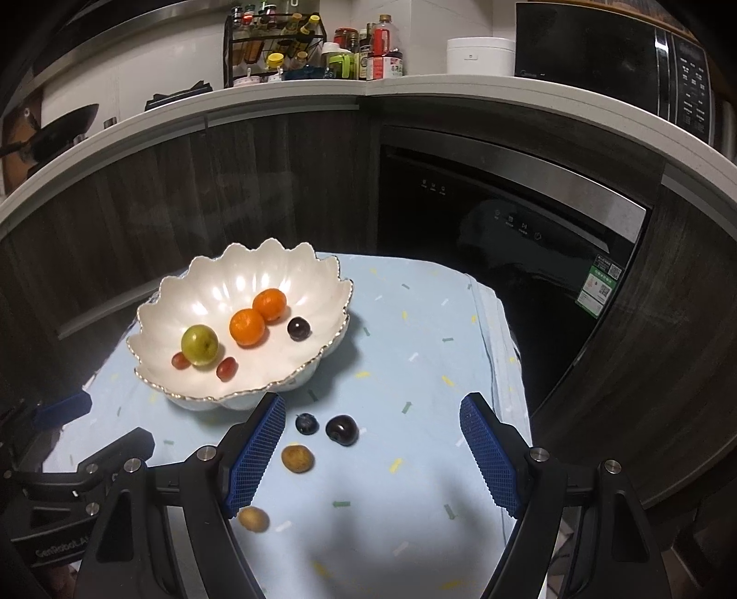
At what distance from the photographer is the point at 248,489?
0.072 metres

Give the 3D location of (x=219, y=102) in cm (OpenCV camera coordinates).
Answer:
(-30.0, -42.5, 37.5)

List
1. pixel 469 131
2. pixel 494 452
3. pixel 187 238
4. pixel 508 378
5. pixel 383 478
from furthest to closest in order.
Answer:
pixel 187 238, pixel 469 131, pixel 508 378, pixel 383 478, pixel 494 452

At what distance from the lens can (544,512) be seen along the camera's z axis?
4.8 centimetres

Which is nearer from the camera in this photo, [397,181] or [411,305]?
[411,305]

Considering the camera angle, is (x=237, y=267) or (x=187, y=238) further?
(x=187, y=238)

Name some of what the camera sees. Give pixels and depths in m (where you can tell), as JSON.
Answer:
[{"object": "black dishwasher", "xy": [498, 240], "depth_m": 0.437}, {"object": "blueberry", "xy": [307, 423], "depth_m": 0.249}, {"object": "green sticker", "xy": [601, 286], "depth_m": 0.289}, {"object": "white pot", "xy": [480, 56]}, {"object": "microwave", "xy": [608, 65]}, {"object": "counter", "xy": [415, 88], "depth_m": 0.397}]

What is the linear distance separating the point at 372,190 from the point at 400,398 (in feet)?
1.953

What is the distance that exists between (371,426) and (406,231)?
0.509 meters

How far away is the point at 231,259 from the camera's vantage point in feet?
1.294

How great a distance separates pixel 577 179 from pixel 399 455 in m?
0.391

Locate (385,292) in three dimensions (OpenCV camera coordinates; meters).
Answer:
(0.020, -0.039, 0.420)

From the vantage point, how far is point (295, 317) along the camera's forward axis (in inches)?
13.17

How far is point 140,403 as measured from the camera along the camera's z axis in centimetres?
25.0

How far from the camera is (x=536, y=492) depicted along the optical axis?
56 mm

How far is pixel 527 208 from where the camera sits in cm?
36.1

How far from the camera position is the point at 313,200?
25.77 inches

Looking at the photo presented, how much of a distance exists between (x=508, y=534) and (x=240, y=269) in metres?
0.469
